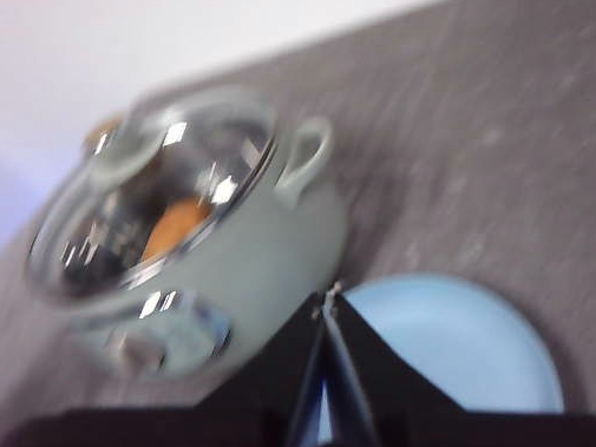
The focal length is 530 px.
Compared with the plate @ x=458, y=348, is the steamer @ x=194, y=235 on the right or the left in the picture?
(A) left (B) right
-> A
Moving forward 6 inches, would the gripper's fingertips go farther than the steamer @ x=194, y=235?
(A) Yes (B) No
-> B
If the plate @ x=458, y=348 were slid to the steamer @ x=194, y=235, which way would it move in the image, down or up?
(A) down (B) up
-> B
